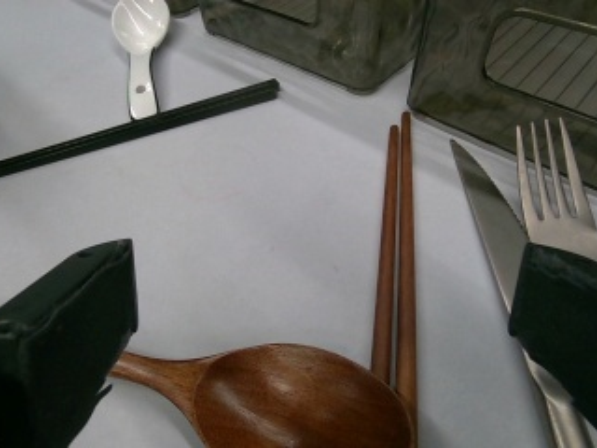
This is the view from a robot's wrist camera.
Estimate the real-world distance between the spot at (60, 176) and the wooden spoon at (260, 396). (in centimetres)
16.2 centimeters
What's the length of the vector from the brown chopsticks at (394, 245) to the knife at (489, 219) (centimetres)?
4.2 centimeters
How long would a straight line from the spot at (547, 90) to the spot at (450, 258) be (centimetres)?
12.8 centimeters
What distance separates the wooden spoon at (260, 396) from the camera (centimetres)?
12.8 centimeters
